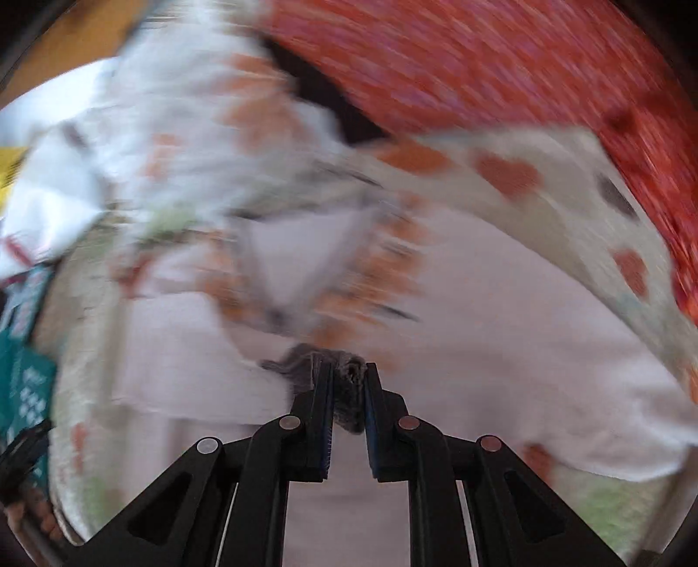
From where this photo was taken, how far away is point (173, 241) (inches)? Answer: 13.2 in.
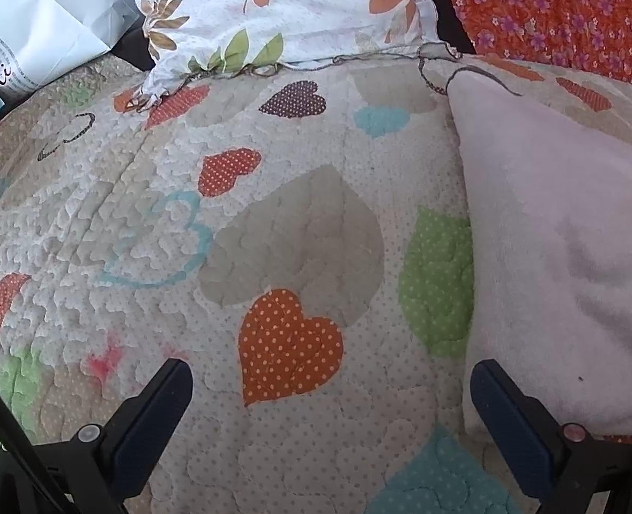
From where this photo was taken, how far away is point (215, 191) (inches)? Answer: 9.9 in.
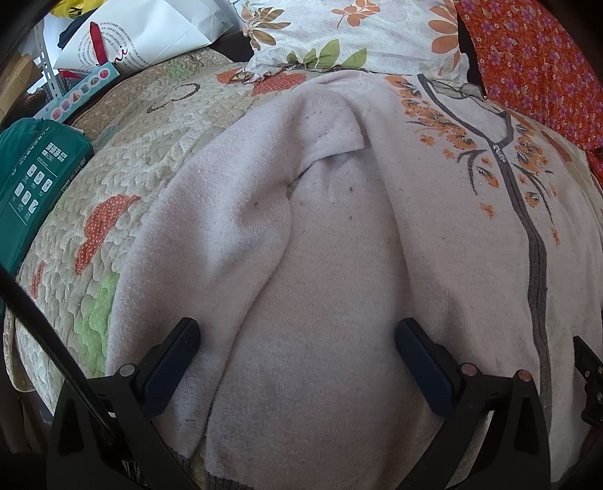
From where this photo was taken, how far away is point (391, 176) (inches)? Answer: 5.9 in.
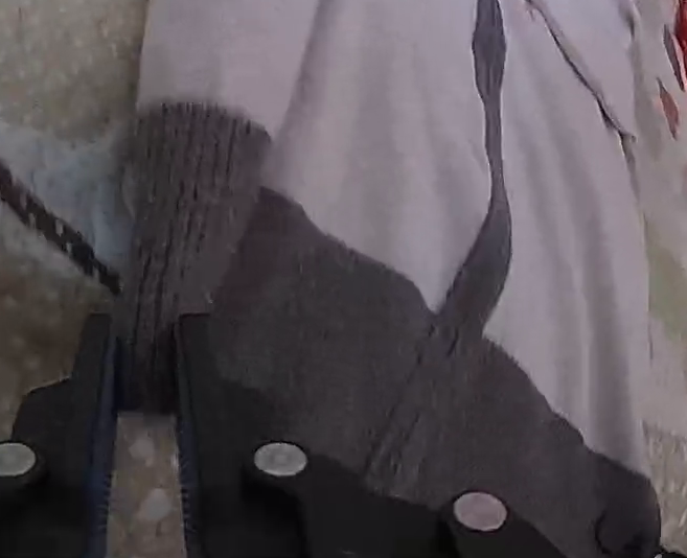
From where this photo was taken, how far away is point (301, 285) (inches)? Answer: 7.4 in.
